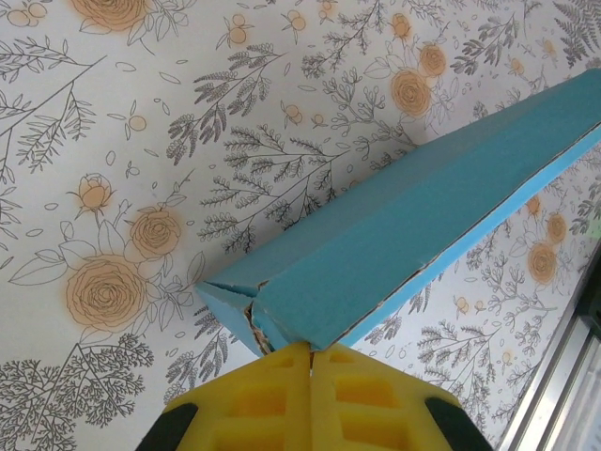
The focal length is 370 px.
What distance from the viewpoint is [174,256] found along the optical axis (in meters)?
0.21

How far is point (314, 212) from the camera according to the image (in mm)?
243

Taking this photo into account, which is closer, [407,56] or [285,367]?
[285,367]

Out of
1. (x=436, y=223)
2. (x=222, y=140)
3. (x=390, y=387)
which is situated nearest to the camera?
(x=390, y=387)

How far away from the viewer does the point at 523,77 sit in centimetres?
35.2

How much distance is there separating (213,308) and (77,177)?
4.09 inches

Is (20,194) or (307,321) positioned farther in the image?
(20,194)

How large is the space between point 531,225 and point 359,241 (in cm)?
29.2

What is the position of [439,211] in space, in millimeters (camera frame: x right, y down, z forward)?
(47, -5, 127)

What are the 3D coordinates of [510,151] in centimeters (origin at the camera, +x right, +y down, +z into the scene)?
(8.3, -3.0, 14.6)

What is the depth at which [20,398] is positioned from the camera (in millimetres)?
181

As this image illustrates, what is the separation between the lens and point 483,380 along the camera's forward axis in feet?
0.99

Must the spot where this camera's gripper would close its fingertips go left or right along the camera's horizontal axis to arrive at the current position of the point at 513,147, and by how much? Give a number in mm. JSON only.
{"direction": "right", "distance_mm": 83}

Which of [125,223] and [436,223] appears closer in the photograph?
[436,223]

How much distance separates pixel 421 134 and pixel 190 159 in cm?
18.3

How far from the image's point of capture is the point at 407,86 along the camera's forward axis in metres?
0.29

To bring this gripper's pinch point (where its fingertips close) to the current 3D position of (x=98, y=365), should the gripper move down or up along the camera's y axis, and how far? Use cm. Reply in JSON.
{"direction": "down", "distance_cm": 4.1}

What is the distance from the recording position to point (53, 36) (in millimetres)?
200

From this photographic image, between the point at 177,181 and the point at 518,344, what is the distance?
1.026 feet

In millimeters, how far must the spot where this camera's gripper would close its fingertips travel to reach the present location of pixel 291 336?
10

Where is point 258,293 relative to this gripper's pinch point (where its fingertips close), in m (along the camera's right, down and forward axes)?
(-0.016, -0.014, 0.019)

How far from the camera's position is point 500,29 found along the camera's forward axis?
34.5cm

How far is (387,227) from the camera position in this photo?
0.12 metres

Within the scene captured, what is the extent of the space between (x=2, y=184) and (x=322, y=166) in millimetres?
184

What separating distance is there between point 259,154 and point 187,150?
1.80 inches

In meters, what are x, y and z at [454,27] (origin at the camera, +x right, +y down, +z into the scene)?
(0.134, -0.176, 0.321)

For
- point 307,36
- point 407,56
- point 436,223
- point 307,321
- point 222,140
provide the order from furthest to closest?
point 407,56, point 307,36, point 222,140, point 436,223, point 307,321
